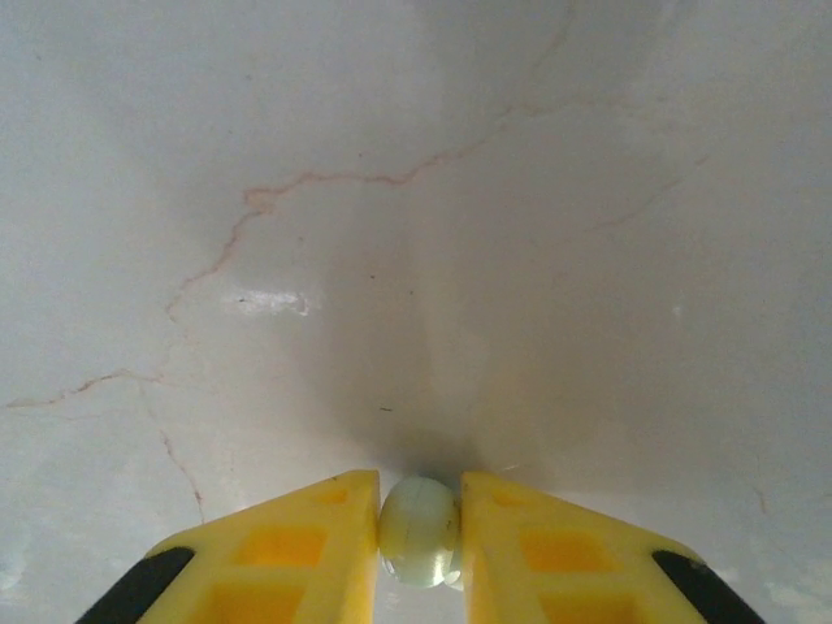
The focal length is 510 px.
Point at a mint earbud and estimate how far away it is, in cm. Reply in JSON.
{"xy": [419, 520], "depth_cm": 8.5}
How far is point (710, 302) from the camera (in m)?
0.07
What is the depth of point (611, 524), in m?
0.07
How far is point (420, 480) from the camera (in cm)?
9.2
